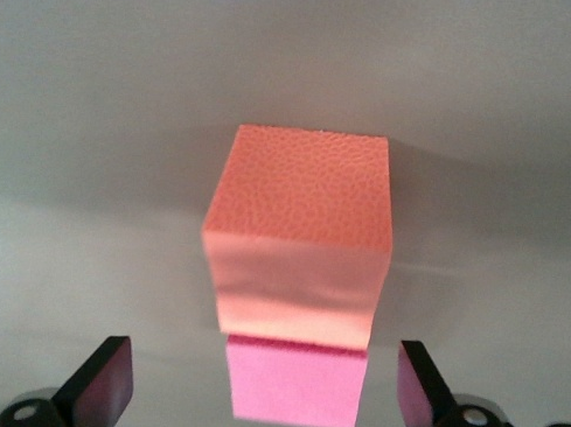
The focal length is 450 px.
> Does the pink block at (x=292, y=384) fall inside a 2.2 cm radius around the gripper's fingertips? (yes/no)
No.
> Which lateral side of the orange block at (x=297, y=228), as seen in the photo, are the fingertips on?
left
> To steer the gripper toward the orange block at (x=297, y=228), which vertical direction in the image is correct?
up
